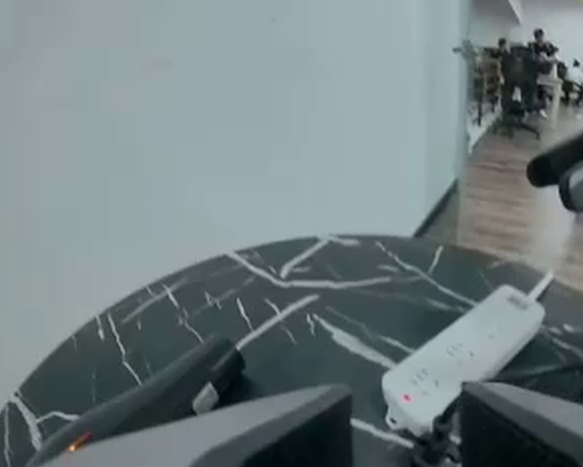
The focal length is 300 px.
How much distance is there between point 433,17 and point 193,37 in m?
1.231

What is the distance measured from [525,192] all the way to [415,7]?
1.658 m

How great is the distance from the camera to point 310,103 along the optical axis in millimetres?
753

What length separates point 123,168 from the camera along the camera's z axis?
473 millimetres

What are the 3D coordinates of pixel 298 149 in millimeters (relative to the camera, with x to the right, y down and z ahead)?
(12, -206, 758)

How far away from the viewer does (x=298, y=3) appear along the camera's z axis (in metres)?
0.638

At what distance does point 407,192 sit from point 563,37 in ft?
12.972

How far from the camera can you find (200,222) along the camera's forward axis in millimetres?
590

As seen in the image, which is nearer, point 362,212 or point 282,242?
point 282,242

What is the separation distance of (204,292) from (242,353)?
0.436ft

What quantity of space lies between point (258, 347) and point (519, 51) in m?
4.159

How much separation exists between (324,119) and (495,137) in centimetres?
322.1

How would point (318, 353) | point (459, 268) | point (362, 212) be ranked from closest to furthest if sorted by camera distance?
point (318, 353) < point (459, 268) < point (362, 212)

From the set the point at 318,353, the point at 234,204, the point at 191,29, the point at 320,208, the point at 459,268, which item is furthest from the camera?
the point at 320,208

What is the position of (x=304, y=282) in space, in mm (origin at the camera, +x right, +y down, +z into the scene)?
(15, 63, 393)

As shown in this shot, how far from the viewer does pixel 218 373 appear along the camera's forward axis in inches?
10.12

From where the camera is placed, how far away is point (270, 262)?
45.2 centimetres

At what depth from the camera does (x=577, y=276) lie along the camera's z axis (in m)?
1.068

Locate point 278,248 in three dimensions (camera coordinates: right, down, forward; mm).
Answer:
(-20, 23, 482)

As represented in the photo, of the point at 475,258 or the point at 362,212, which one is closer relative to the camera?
the point at 475,258

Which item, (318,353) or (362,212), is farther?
(362,212)

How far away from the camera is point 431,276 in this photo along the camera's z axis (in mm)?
343

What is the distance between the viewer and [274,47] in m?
0.629
